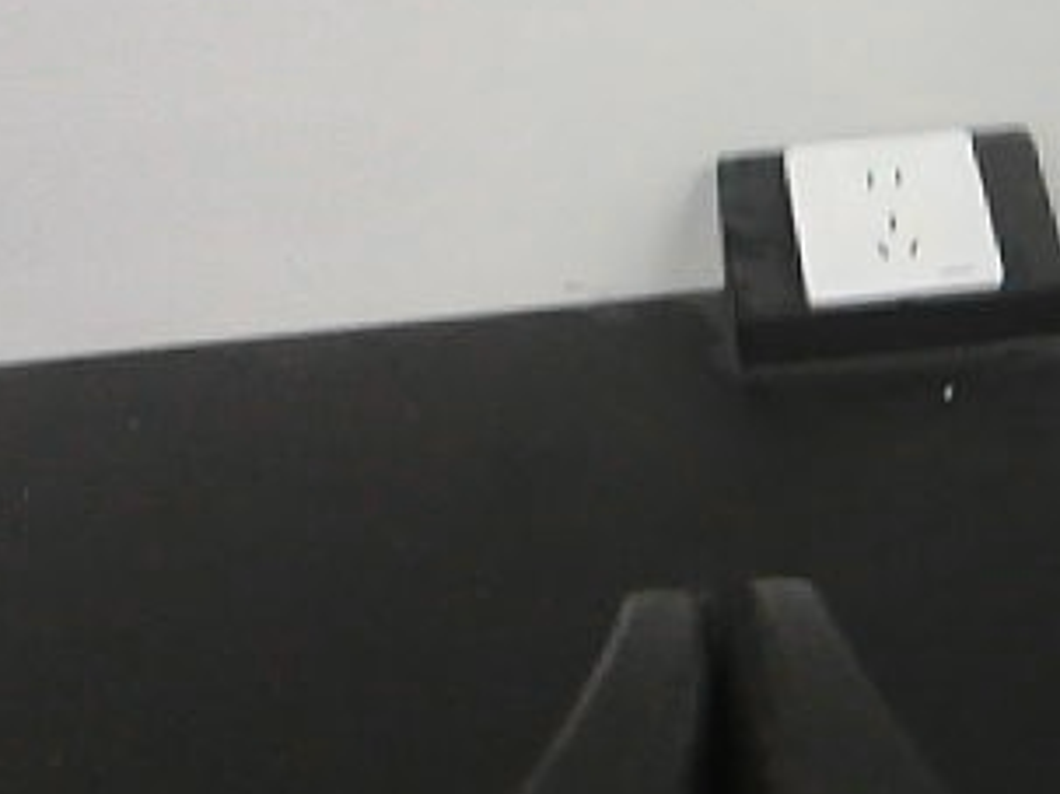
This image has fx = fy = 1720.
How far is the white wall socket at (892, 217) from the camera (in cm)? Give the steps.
Real span ≈ 8.7 cm
Opposite edges: (795, 228), (990, 207)
Apparent span = sqrt((990 - 795)^2 + (228 - 207)^2) = 196 px
Distance from the camera = focal length * real span / apparent span = 1720 * 8.7 / 196 = 76.3 cm
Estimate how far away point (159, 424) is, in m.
0.741
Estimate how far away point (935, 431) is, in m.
0.681
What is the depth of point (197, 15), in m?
0.757
